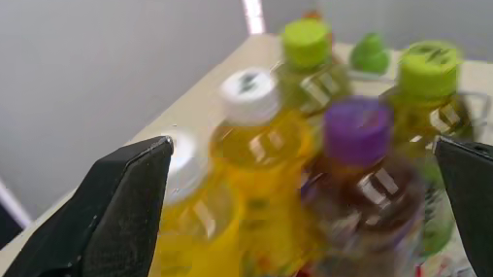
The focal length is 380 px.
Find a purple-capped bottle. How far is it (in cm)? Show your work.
Position in the image: (363, 197)
Endpoints: (310, 213), (423, 220)
Size in pixels = √((423 − 310)² + (220 − 213)²) = 113 px
Physical size ≈ 5.4 cm
Depth = focal length × physical size / size in pixels = 380 × 5.4 / 113 = 18.2 cm
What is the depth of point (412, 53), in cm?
20.0
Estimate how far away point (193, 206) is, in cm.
17.9
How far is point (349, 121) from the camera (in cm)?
16.3
